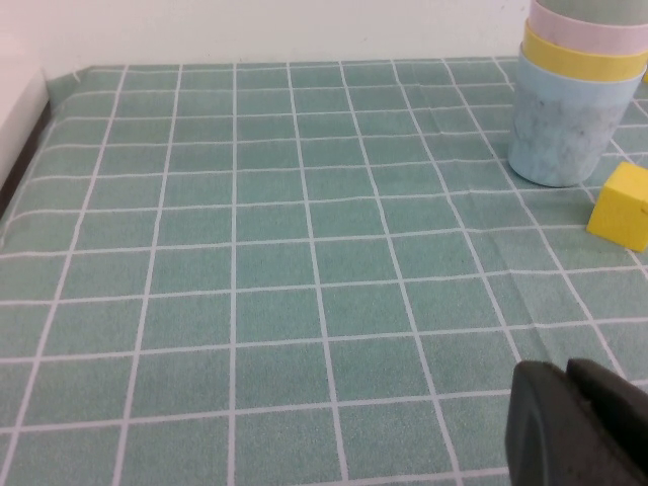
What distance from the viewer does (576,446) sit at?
8.3 centimetres

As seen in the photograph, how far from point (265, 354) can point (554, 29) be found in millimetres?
246

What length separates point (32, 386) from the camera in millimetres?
290

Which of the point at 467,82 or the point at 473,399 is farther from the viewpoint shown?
the point at 467,82

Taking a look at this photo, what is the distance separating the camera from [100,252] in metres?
0.36

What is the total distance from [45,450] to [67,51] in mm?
398

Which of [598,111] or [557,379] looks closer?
[557,379]

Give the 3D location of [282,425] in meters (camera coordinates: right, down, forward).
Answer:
(-0.019, 0.079, 0.277)

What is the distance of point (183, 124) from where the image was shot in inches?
18.92

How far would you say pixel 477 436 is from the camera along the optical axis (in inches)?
10.87

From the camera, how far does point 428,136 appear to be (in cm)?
47.6

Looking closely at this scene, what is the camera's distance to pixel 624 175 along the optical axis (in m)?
0.38

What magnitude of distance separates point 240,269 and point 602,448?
0.29 meters

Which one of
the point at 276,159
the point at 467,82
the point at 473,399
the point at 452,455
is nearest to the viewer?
the point at 452,455

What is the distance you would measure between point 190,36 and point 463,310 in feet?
1.20

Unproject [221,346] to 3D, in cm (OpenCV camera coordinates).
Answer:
(-5.3, 4.9, 31.1)

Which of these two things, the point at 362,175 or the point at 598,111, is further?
the point at 362,175

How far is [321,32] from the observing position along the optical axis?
559 mm

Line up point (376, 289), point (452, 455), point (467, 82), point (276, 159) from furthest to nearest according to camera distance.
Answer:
point (467, 82)
point (276, 159)
point (376, 289)
point (452, 455)

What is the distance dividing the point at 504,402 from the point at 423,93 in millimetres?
315

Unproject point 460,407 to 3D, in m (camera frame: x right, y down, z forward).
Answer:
(0.062, 0.073, 0.288)

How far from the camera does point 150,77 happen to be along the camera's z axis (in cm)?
53.8

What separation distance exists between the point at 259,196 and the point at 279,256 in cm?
6.3
